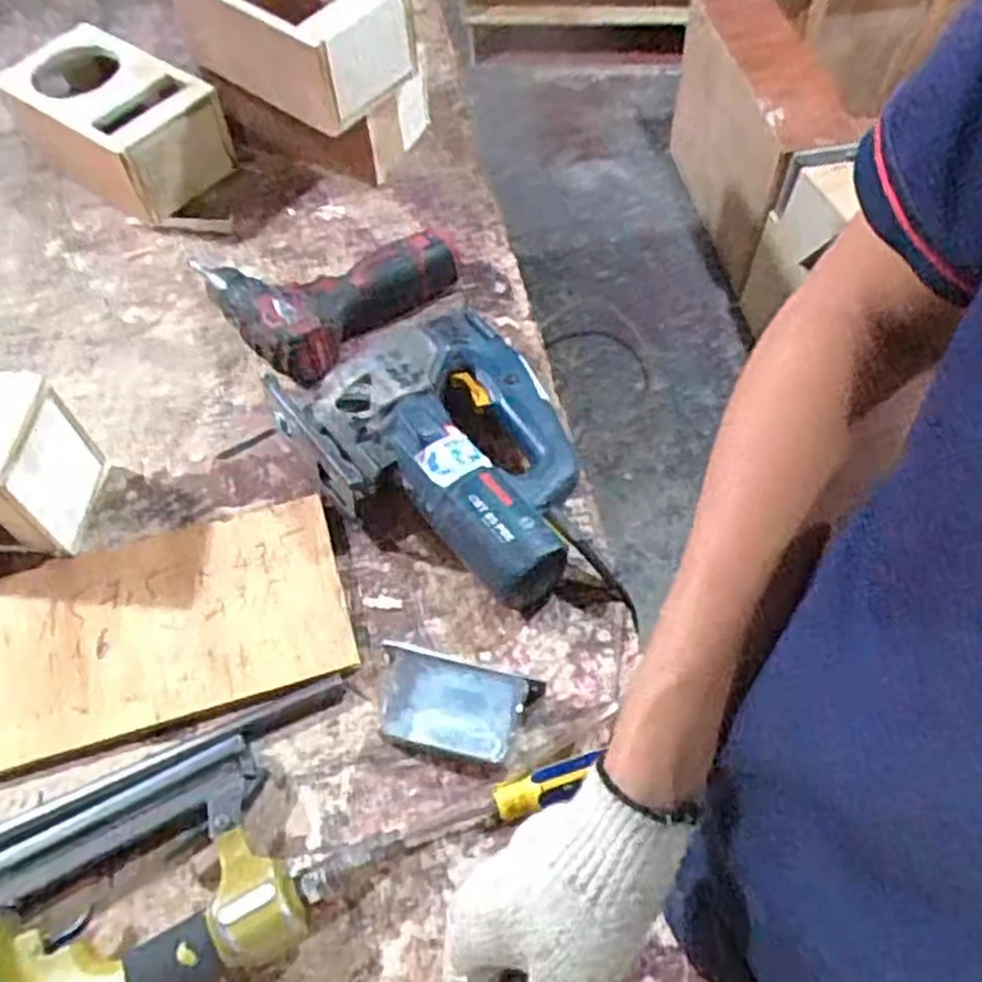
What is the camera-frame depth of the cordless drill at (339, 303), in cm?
76.4
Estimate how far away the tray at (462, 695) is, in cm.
58.0
